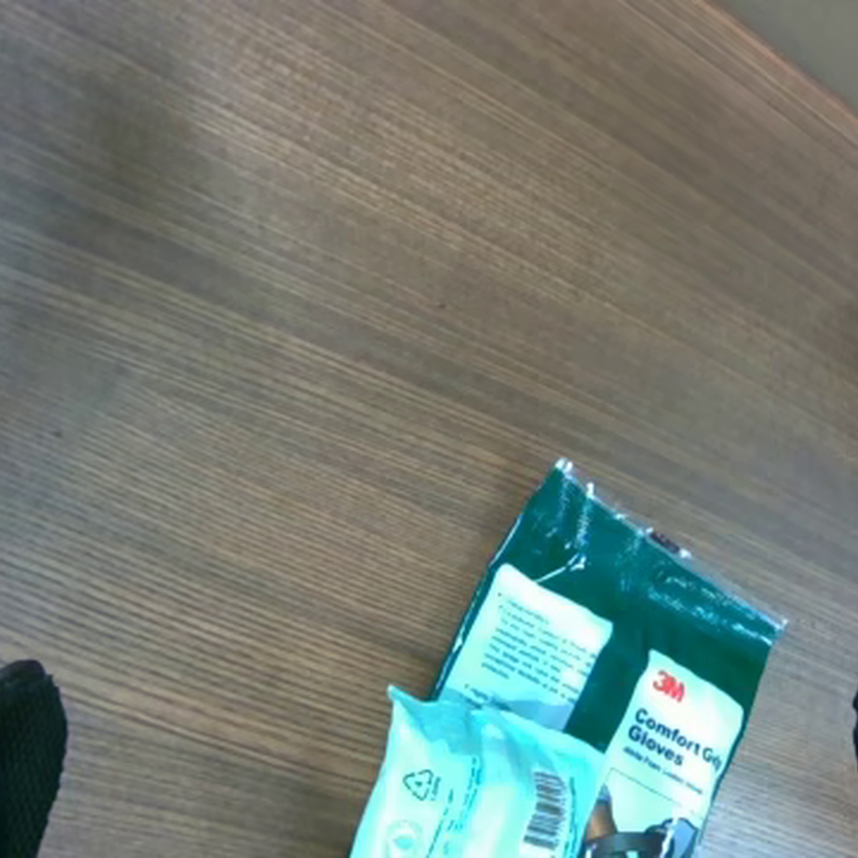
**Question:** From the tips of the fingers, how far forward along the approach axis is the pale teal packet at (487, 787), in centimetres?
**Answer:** Around 10.3 centimetres

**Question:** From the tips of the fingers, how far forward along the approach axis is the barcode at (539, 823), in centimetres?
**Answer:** Around 10.2 centimetres

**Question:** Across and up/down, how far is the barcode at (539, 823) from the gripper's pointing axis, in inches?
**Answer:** Right 1.0 inches and down 6.2 inches

